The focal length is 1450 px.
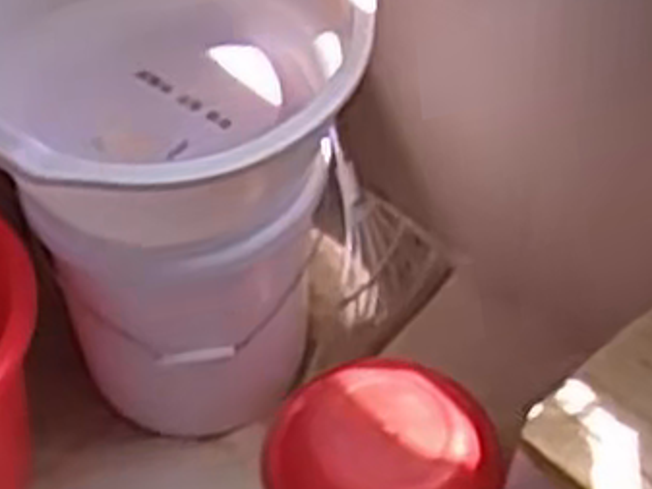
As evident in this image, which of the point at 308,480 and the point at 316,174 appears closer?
the point at 316,174

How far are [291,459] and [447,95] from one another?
1.753ft

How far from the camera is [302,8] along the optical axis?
4.771 feet

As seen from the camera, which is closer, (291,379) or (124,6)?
(124,6)

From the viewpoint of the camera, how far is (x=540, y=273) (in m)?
1.889

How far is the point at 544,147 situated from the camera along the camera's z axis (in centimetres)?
183.0

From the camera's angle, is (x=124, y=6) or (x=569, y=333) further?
(x=569, y=333)

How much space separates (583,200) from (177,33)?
615 mm

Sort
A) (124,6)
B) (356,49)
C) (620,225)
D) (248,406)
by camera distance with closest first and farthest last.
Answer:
1. (356,49)
2. (124,6)
3. (248,406)
4. (620,225)

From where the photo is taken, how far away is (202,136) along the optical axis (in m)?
1.461

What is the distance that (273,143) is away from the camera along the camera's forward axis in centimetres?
124.8

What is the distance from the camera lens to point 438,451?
1522 millimetres

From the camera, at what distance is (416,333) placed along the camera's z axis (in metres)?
1.972

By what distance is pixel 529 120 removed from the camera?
182.1 cm

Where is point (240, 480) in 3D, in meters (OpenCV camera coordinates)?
(-0.095, 0.264, 1.612)

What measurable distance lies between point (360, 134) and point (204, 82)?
47.6cm

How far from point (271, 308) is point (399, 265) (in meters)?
0.307

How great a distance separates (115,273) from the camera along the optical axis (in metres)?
1.410

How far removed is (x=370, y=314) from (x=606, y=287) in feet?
1.066

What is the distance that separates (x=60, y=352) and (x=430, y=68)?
60.0 centimetres

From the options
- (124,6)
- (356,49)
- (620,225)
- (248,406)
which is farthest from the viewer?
(620,225)

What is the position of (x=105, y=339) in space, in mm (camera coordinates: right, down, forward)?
(-229, 98, 1494)

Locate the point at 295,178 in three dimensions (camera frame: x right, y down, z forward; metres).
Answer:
(-0.030, -0.062, 1.370)
